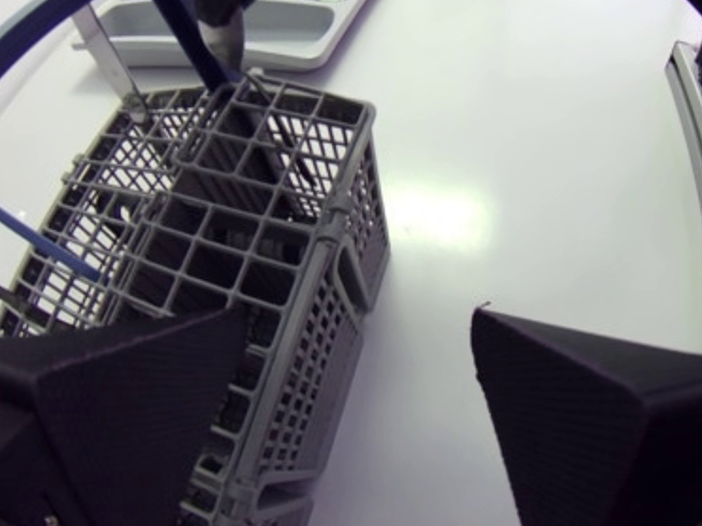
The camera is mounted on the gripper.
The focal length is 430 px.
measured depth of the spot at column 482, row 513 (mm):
194
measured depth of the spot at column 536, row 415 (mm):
69
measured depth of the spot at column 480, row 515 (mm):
194
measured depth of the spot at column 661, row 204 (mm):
250
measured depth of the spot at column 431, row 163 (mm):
298
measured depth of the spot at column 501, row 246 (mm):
261
